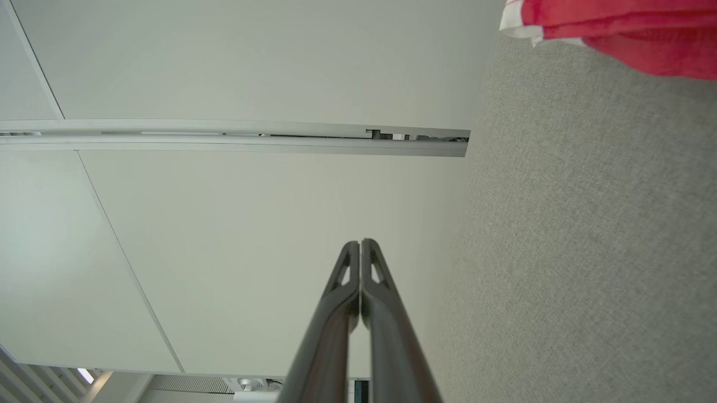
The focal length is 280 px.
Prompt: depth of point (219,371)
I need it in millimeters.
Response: 1062 millimeters.

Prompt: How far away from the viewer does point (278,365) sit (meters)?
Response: 1.052 meters.

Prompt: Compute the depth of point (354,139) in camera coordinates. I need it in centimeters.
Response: 67.6 centimeters.

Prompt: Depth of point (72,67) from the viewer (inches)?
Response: 22.9 inches.

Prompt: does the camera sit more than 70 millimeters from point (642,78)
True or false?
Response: True.

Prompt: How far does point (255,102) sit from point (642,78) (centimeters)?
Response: 65.6 centimeters.

